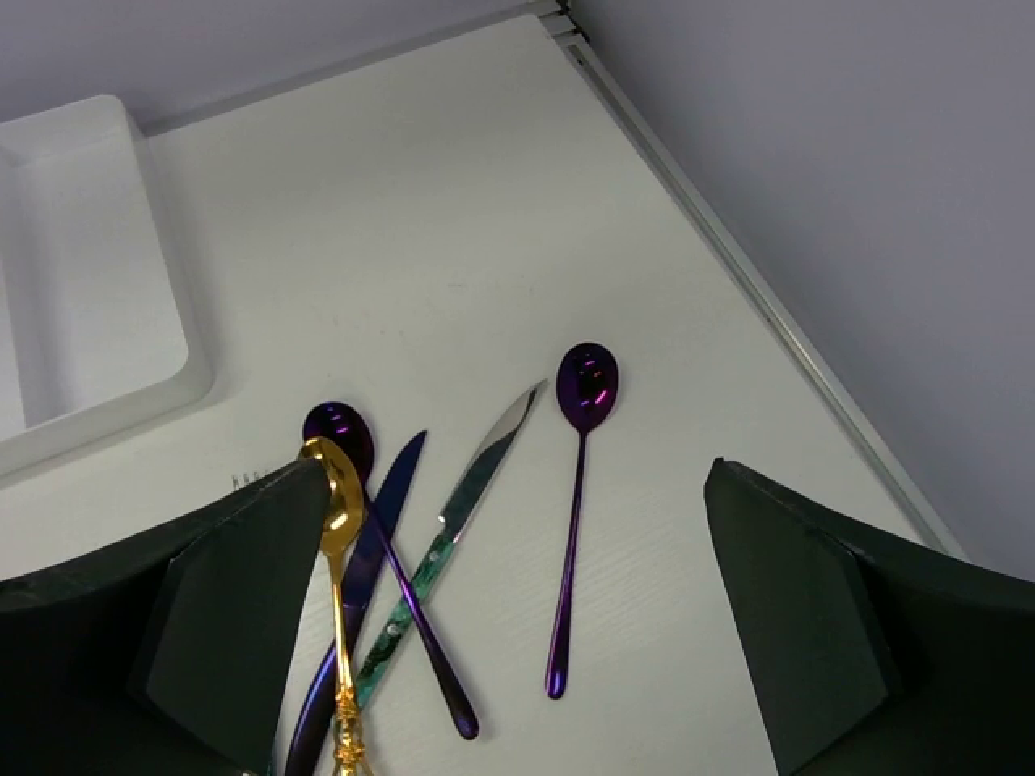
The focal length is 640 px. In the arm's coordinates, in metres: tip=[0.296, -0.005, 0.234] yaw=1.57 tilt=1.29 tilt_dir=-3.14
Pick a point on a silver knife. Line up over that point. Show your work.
Silver knife: at (482, 468)
Spot straight below the gripper: (520, 594)
Offset right in the picture ≈ -0.024 m
Offset up in the picture ≈ 0.075 m
Picture right, in the arm's axes = (cos(yaw), sin(yaw)) = (cos(1.57), sin(1.57)) = (0.001, 1.000)
Picture up, in the arm's axes = (-sin(yaw), cos(yaw)) = (-1.000, 0.001)
Move = offset right × picture right + offset up × picture up = -0.024 × (0.001, 1.000) + 0.075 × (-1.000, 0.001) = (-0.075, -0.024) m
Goal = tip + move = (0.296, -0.005) + (-0.075, -0.024) = (0.221, -0.029) m
Length of the move = √((-0.075)² + (-0.024)²) = 0.079 m
Lined up before the move (within 0.02 m)? 0.079 ≥ 0.02, so no
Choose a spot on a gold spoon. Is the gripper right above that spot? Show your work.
Gold spoon: at (346, 510)
Spot straight below the gripper: (520, 594)
Offset right in the picture ≈ -0.099 m
Offset up in the picture ≈ 0.043 m
Picture right, in the arm's axes = (cos(yaw), sin(yaw)) = (cos(1.57), sin(1.57)) = (0.001, 1.000)
Picture up, in the arm's axes = (-sin(yaw), cos(yaw)) = (-1.000, 0.001)
Move = offset right × picture right + offset up × picture up = -0.099 × (0.001, 1.000) + 0.043 × (-1.000, 0.001) = (-0.043, -0.099) m
Goal = tip + move = (0.296, -0.005) + (-0.043, -0.099) = (0.253, -0.104) m
Length of the move = √((-0.043)² + (-0.099)²) = 0.108 m
Lined up (within 0.02 m)? 0.108 ≥ 0.02, so no
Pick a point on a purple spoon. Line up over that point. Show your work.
Purple spoon: at (587, 372)
Spot straight below the gripper: (520, 594)
Offset right in the picture ≈ 0.042 m
Offset up in the picture ≈ 0.133 m
Picture right, in the arm's axes = (cos(yaw), sin(yaw)) = (cos(1.57), sin(1.57)) = (0.001, 1.000)
Picture up, in the arm's axes = (-sin(yaw), cos(yaw)) = (-1.000, 0.001)
Move = offset right × picture right + offset up × picture up = 0.042 × (0.001, 1.000) + 0.133 × (-1.000, 0.001) = (-0.133, 0.042) m
Goal = tip + move = (0.296, -0.005) + (-0.133, 0.042) = (0.163, 0.037) m
Length of the move = √((-0.133)² + 0.042²) = 0.139 m
Lined up before the move (within 0.02 m)? 0.139 ≥ 0.02, so no
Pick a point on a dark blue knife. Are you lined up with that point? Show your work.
Dark blue knife: at (367, 556)
Spot straight below the gripper: (520, 594)
Offset right in the picture ≈ -0.090 m
Offset up in the picture ≈ 0.021 m
Picture right, in the arm's axes = (cos(yaw), sin(yaw)) = (cos(1.57), sin(1.57)) = (0.001, 1.000)
Picture up, in the arm's axes = (-sin(yaw), cos(yaw)) = (-1.000, 0.001)
Move = offset right × picture right + offset up × picture up = -0.090 × (0.001, 1.000) + 0.021 × (-1.000, 0.001) = (-0.021, -0.090) m
Goal = tip + move = (0.296, -0.005) + (-0.021, -0.090) = (0.275, -0.095) m
Length of the move = √((-0.021)² + (-0.090)²) = 0.092 m
Lined up (within 0.02 m)? 0.092 ≥ 0.02, so no
